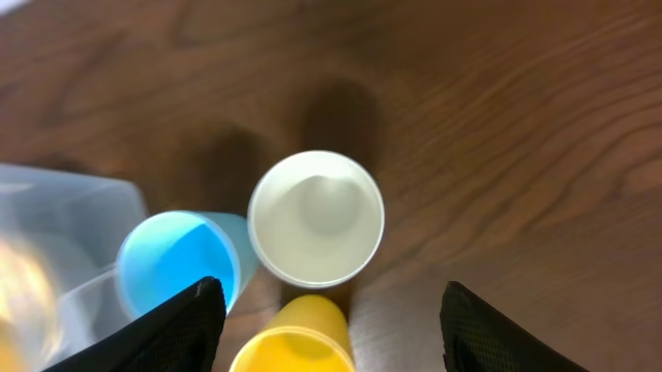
In a left-right mirrored copy of this photo, which side shows the light blue cup near 187,246, left or right? right
Which vertical line of a 3x3 composition grid lies farther from the light blue cup near 187,246: right or left? right
Which of the light blue cup near 187,246 or the yellow cup near 283,354 has the larger y coordinate if y increases upward in the image? the light blue cup
